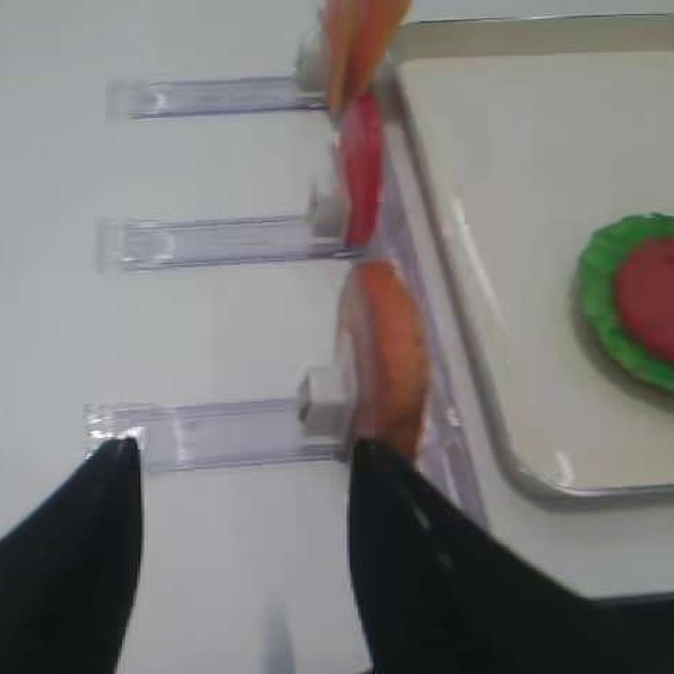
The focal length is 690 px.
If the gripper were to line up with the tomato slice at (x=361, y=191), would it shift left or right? right
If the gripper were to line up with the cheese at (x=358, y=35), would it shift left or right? right
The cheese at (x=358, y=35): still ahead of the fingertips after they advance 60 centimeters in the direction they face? no
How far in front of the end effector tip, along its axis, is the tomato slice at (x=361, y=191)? 25.0 centimeters
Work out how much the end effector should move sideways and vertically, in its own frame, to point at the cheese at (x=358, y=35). 7.6 centimeters to the right and 7.0 centimeters up
